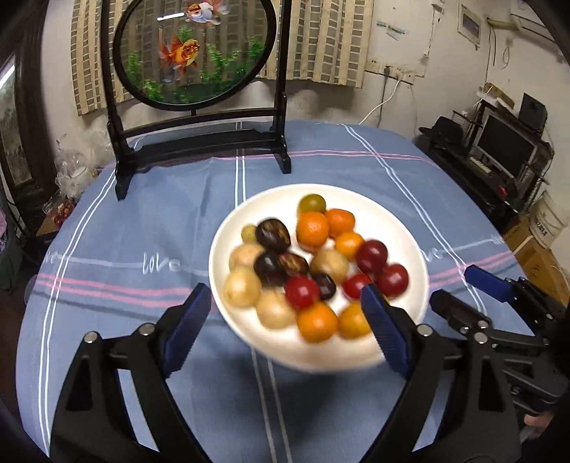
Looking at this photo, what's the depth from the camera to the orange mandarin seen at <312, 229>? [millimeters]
Approx. 247 millimeters.
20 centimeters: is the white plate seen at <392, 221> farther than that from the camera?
Yes.
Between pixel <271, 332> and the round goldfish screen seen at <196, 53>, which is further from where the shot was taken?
The round goldfish screen seen at <196, 53>.
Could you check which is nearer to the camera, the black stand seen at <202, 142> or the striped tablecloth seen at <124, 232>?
The striped tablecloth.
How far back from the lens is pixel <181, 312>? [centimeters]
Approx. 8.4 centimeters.
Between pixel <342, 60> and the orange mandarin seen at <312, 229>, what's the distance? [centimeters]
Approx. 90.6 centimeters.
